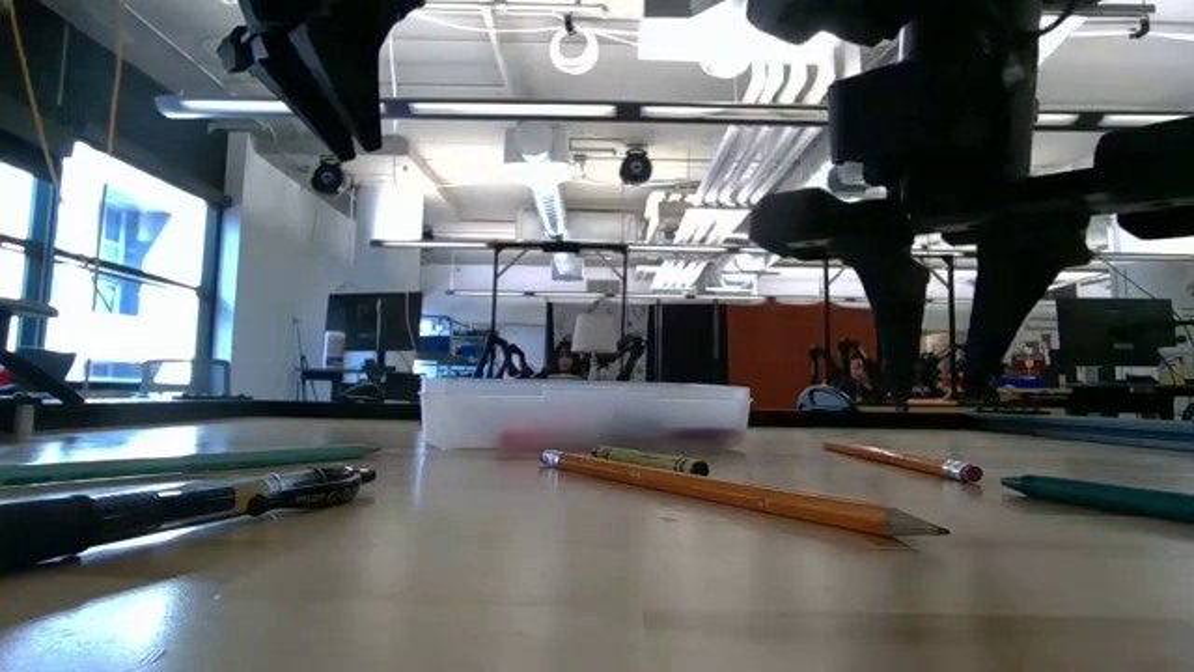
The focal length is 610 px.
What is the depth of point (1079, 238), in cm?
24.2
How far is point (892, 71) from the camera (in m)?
0.23
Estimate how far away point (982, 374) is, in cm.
25.7
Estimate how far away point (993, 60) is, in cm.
21.0
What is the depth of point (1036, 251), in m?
0.26
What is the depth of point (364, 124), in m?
0.37
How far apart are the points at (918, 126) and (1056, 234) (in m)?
0.07
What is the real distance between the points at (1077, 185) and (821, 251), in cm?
12.8
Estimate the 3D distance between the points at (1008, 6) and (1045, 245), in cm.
10.7
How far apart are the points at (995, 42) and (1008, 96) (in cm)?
2.0
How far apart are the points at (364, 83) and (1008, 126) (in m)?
0.33
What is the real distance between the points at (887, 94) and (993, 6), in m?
0.09
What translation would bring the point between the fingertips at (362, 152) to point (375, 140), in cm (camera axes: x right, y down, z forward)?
1.6, -0.1, -2.0
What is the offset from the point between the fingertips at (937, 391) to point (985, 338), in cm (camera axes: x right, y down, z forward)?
1.0, -2.3, -1.8
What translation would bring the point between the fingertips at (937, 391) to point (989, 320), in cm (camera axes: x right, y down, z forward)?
1.1, -3.1, -1.9
